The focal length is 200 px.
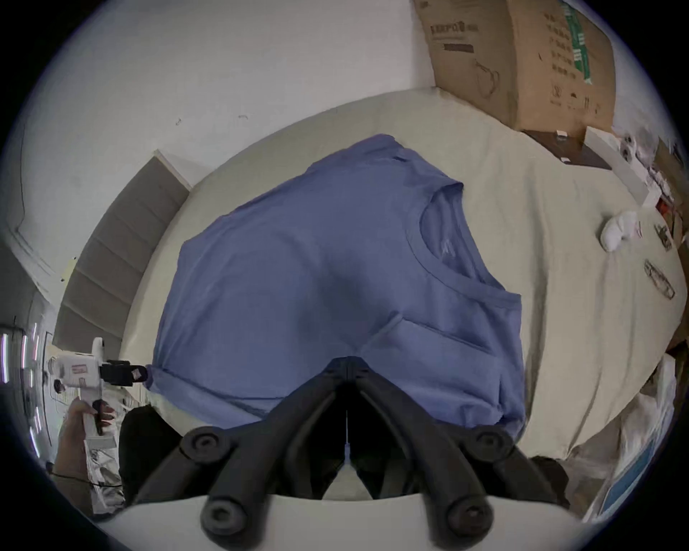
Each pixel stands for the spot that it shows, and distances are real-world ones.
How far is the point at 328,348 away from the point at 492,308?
0.590ft

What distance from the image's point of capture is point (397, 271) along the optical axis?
9.07 inches

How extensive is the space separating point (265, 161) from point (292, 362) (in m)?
0.646

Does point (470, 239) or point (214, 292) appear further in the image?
point (214, 292)

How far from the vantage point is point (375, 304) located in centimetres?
22.1

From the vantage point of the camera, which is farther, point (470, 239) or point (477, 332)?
point (470, 239)

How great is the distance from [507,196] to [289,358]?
375mm

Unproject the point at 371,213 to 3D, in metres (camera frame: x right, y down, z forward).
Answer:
(0.040, -0.091, 0.289)

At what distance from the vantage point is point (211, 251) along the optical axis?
415mm

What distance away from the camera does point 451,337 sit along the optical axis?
0.176 metres

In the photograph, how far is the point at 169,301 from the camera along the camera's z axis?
0.397 m

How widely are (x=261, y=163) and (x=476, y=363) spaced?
2.491 ft

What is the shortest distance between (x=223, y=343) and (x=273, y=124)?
1.015 m

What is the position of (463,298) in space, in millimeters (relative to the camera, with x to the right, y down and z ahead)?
(124, 23, 190)

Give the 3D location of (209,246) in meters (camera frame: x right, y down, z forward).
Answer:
(-0.333, -0.073, 0.430)

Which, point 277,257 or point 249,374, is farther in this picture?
point 277,257

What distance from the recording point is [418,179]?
29.5 centimetres

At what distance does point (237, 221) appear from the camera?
1.407ft

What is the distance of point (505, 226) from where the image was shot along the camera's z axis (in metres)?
0.205

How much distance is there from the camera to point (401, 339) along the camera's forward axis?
0.633ft

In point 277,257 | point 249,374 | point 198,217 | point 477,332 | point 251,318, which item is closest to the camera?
point 477,332

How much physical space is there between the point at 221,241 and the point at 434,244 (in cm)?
43.6

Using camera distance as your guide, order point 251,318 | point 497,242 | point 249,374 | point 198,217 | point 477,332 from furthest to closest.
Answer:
point 198,217 → point 251,318 → point 249,374 → point 497,242 → point 477,332
